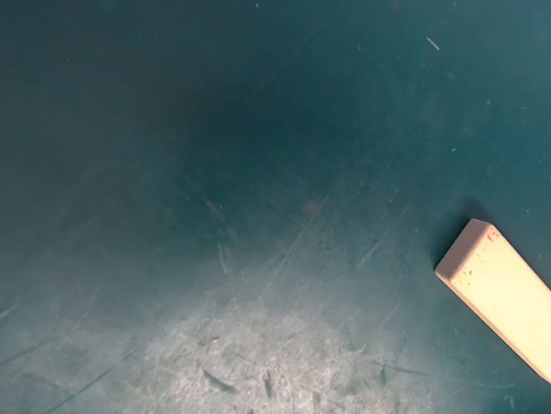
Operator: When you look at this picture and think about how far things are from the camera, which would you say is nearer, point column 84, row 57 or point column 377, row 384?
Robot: point column 84, row 57
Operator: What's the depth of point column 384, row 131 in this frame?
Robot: 5.9in
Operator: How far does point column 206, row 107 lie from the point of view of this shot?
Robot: 5.6in
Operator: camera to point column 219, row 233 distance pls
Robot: 5.9in
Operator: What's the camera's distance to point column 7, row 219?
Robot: 5.6in
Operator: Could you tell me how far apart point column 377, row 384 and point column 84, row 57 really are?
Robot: 5.9in
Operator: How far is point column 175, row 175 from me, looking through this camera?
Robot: 5.7in
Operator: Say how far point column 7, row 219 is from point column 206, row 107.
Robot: 2.4in
